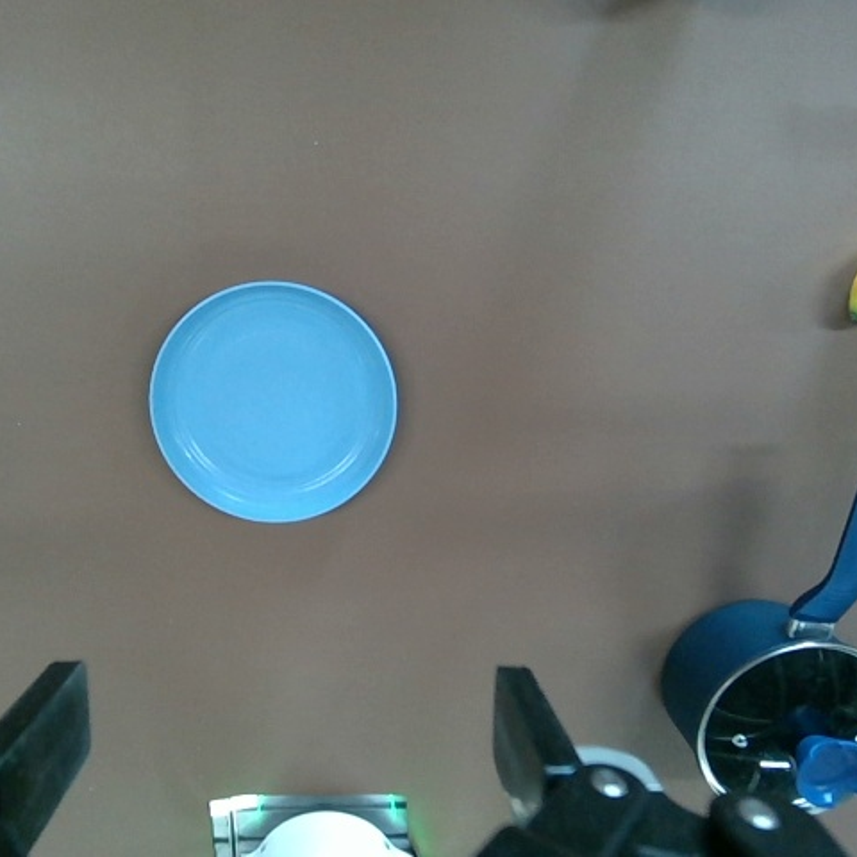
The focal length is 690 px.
1. Would you say the blue plate seen at (274, 399) is less than 0.96m from the gripper's fingertips?
[A] No
[B] Yes
B
